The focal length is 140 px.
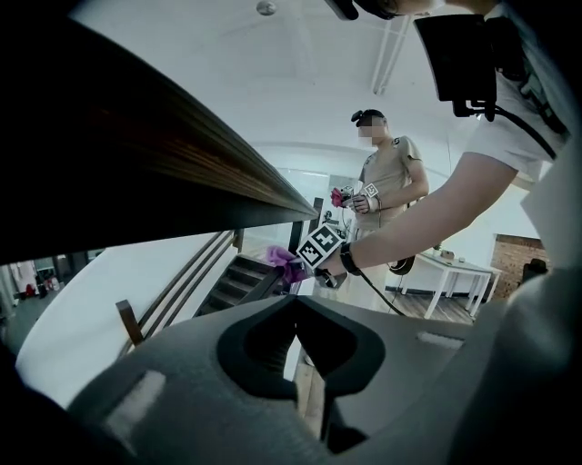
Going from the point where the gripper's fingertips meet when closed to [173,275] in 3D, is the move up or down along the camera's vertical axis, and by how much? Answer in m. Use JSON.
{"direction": "down", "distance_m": 0.520}

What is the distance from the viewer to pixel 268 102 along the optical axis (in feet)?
6.602

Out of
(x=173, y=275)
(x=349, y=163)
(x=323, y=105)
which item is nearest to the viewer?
(x=173, y=275)

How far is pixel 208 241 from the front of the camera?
182.9 centimetres

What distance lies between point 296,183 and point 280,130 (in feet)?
6.592

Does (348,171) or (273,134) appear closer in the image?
(273,134)

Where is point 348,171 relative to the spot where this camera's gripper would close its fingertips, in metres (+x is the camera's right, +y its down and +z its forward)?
(1.529, -1.629, 3.361)

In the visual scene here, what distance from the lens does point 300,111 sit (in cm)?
191.6

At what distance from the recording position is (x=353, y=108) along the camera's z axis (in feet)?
5.667

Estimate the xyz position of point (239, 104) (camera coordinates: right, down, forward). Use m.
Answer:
(-1.088, -2.534, 2.140)

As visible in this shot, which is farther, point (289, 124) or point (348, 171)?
point (348, 171)

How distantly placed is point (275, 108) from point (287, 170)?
2066 millimetres

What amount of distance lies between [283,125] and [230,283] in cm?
277.5

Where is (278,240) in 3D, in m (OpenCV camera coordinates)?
(-0.441, 0.374, 4.257)

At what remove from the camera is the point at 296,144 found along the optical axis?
206.2 cm

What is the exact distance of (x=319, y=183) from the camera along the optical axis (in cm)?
385.4

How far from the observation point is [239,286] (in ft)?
6.614

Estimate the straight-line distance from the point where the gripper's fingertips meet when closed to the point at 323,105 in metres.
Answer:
2.777

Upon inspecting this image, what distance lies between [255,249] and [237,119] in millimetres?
2813

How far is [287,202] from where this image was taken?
0.742 ft

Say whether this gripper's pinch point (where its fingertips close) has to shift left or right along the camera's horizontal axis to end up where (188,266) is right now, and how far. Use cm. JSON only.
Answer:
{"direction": "left", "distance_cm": 135.3}

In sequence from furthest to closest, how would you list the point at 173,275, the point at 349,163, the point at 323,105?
the point at 349,163
the point at 323,105
the point at 173,275

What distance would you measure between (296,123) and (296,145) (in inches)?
15.85

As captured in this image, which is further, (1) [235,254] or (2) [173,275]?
(1) [235,254]

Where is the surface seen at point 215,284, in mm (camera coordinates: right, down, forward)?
(-1237, 913, 1955)

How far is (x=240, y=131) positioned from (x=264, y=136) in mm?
565

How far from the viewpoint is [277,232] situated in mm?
4253
